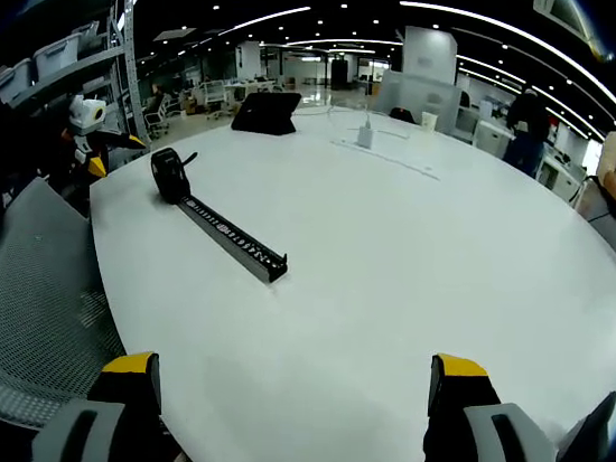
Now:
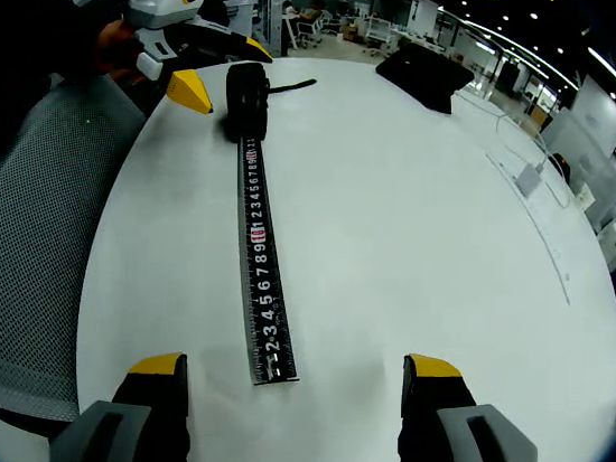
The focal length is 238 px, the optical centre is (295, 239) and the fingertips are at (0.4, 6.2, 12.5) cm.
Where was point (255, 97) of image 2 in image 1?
[178, 169]
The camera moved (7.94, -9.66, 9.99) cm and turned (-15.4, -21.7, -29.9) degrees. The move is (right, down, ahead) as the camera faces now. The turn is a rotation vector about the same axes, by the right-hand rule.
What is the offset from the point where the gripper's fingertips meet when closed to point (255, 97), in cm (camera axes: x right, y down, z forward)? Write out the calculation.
Match in image 1: (178, 169)
Lens distortion: too large to triangulate
Estimated depth: about 22.7 cm
Right of the camera: about -4.4 cm
Down from the camera: about -15.7 cm
Offset = (right, down, depth) - fingertips = (-4.4, -15.7, 22.7) - (0.4, 6.2, 12.5) = (-4.8, -21.9, 10.2) cm
Between the fingers? no
